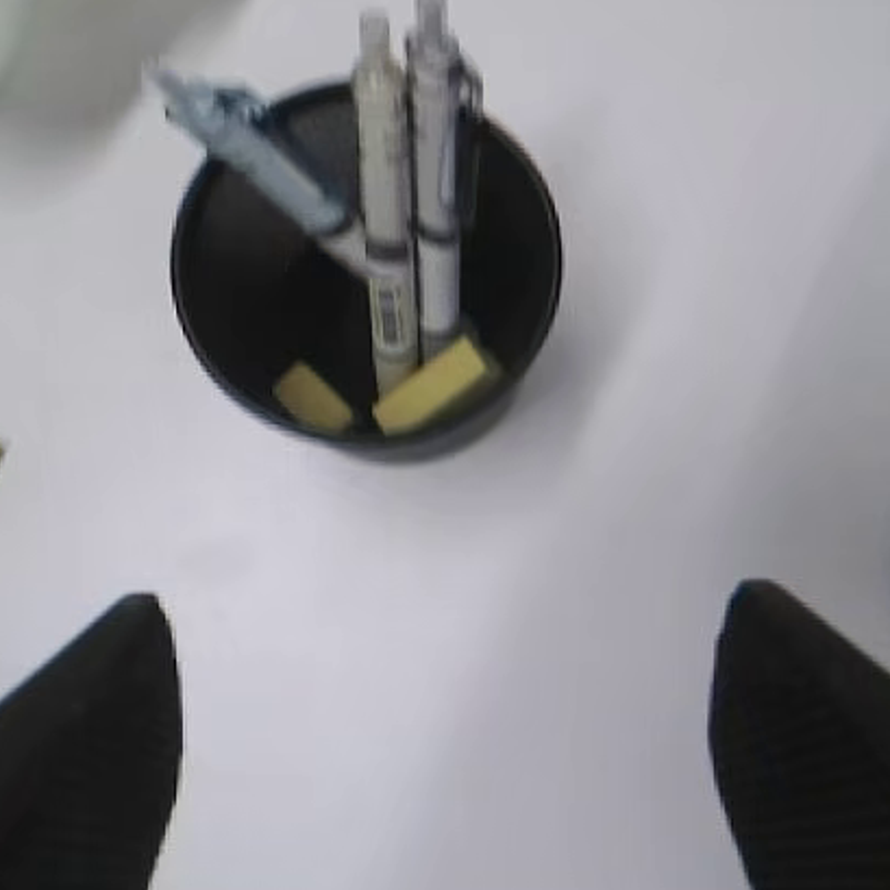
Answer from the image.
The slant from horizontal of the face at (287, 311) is 79 degrees.
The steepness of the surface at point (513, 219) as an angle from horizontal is 76 degrees.
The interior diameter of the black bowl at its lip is 7.4 centimetres.
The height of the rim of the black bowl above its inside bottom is 8.8 centimetres.
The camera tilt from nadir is 7 degrees.
